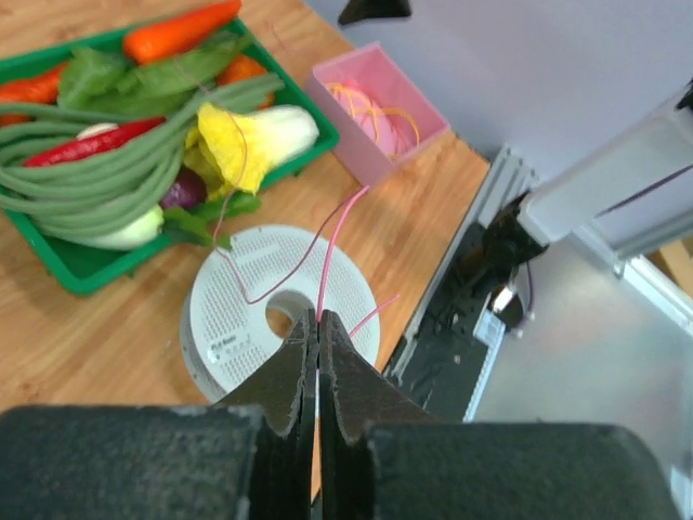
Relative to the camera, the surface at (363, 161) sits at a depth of 64 cm.
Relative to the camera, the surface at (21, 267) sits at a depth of 43 cm.
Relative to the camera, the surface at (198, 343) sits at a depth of 41 cm.
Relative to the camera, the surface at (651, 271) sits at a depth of 91 cm.
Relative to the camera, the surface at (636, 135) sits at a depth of 44 cm.
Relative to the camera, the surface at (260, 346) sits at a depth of 44 cm.
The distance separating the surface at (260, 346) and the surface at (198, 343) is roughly 6 cm.
